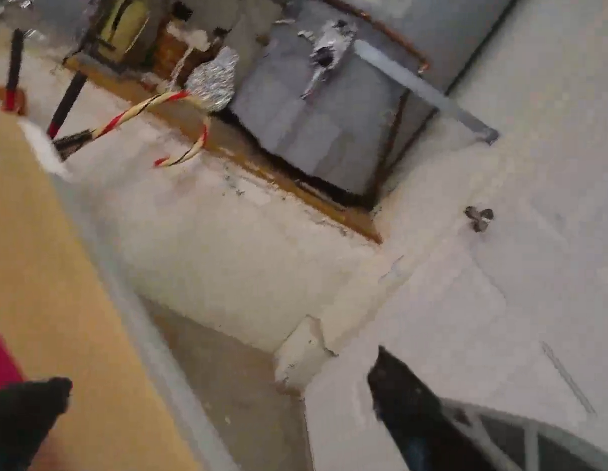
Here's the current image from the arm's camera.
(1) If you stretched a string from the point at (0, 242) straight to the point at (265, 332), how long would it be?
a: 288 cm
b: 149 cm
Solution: b: 149 cm
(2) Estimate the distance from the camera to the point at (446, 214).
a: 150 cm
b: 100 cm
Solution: a: 150 cm
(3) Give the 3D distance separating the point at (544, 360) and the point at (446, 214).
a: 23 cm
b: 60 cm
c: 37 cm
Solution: b: 60 cm
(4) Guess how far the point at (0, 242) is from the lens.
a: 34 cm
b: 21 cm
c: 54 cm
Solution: a: 34 cm
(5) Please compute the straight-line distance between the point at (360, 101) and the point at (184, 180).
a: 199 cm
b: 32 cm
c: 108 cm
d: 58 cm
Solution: d: 58 cm
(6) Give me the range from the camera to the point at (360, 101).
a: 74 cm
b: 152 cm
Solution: b: 152 cm
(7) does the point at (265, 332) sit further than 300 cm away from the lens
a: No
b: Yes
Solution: a: No
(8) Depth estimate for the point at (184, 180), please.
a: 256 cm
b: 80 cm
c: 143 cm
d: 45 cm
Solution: c: 143 cm
